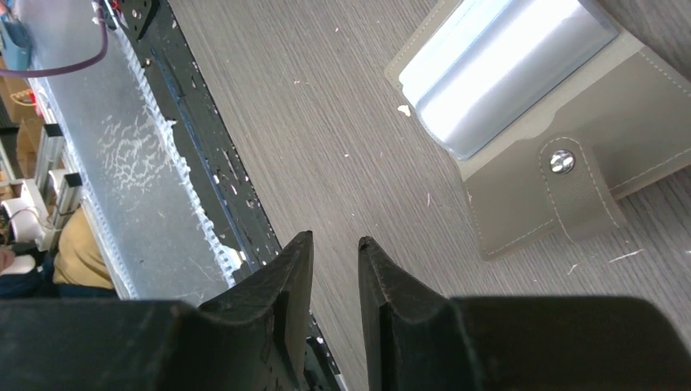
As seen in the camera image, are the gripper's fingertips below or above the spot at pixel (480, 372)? above
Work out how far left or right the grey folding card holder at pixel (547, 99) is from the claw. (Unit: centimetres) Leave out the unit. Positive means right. 11.6
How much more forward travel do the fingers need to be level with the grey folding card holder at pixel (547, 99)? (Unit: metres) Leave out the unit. 0.082
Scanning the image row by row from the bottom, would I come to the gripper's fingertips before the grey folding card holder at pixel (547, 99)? yes
